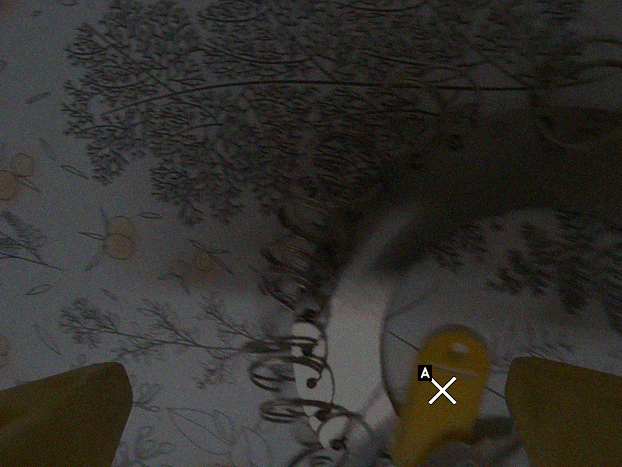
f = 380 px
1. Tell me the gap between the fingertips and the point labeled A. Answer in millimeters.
about 46mm
